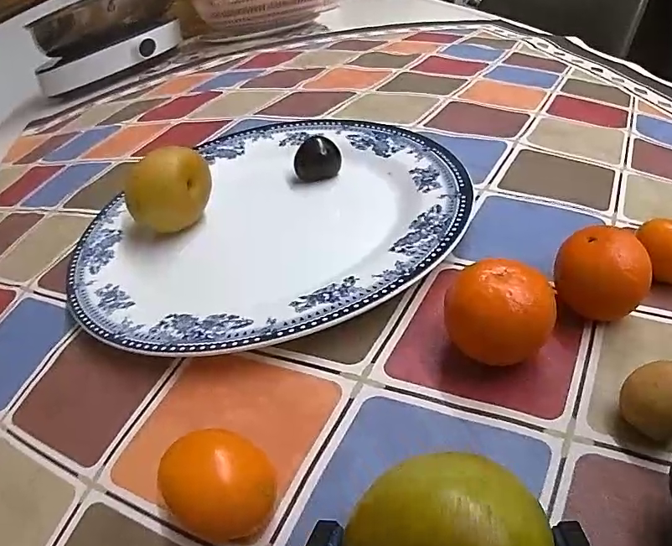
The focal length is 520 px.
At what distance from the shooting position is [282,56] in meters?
0.607

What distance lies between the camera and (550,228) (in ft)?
0.811

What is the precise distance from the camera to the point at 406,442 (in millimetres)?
158

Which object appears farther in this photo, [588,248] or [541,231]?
[541,231]

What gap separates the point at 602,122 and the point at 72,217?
407mm

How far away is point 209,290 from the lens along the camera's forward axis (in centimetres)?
23.1

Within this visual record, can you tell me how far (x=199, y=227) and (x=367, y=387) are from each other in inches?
5.85

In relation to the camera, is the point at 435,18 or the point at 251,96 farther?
the point at 435,18

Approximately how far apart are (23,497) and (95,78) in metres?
0.677

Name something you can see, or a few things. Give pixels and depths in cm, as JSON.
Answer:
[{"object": "checked tablecloth", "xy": [302, 412], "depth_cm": 17.5}]

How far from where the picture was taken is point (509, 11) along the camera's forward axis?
0.819m

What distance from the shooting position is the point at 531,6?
778 millimetres

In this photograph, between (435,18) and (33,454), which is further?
(435,18)

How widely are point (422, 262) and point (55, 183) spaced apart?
1.168ft

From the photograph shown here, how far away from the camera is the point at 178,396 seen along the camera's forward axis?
0.620 ft

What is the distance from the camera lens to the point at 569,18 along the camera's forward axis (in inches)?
27.80

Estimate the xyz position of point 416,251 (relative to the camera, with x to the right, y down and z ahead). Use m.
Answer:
(0.034, -0.010, 0.219)

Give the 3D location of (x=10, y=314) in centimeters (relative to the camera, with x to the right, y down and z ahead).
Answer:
(-19.2, 1.0, 25.9)
